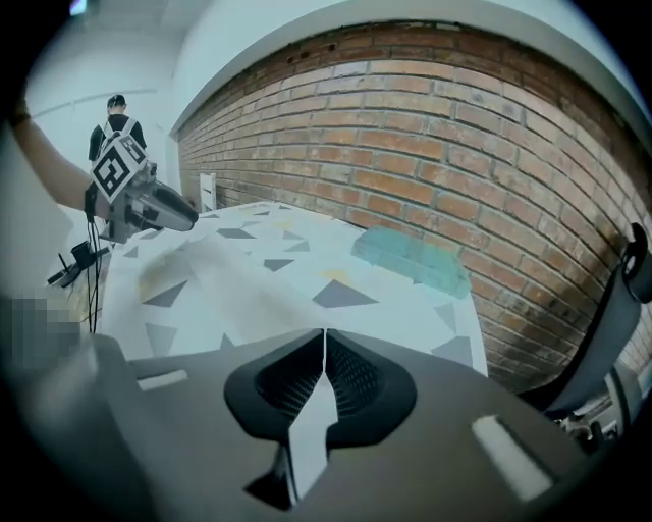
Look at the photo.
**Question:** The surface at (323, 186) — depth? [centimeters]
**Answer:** Depth: 49.6 centimeters.

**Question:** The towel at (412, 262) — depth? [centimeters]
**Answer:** Depth: 27.3 centimeters.

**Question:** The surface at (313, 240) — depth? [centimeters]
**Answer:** Depth: 36.9 centimeters.

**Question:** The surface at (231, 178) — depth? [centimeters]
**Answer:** Depth: 77.9 centimeters.

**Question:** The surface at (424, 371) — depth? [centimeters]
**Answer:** Depth: 5.1 centimeters.

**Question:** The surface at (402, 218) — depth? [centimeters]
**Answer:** Depth: 40.0 centimeters.

